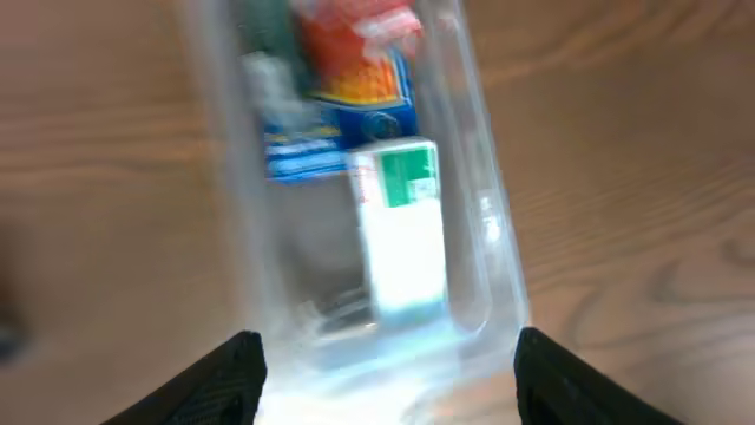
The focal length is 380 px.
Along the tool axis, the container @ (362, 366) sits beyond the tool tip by 0.130 m.
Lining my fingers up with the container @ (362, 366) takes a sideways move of 0.013 m left.
